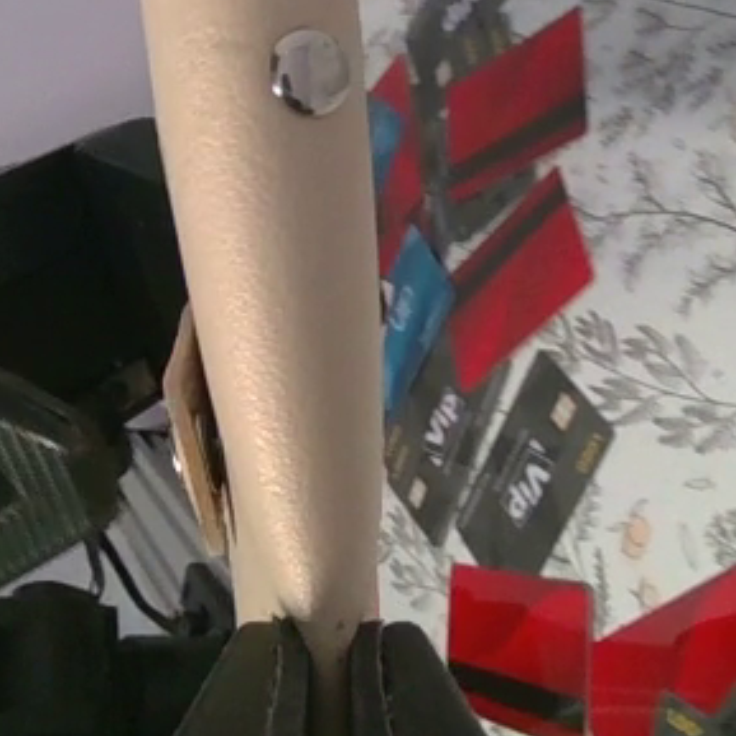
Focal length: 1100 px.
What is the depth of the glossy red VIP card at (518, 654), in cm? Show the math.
Real span ~ 5.5 cm
Edge pixels: (513, 730), (524, 573)
Apparent span = sqrt((524 - 513)**2 + (730 - 573)**2) = 157 px
Depth = focal length * real span / apparent span = 1100 * 5.5 / 157 = 38.5 cm
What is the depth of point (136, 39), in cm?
79.0
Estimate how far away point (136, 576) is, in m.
0.747
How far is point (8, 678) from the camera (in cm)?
49.5
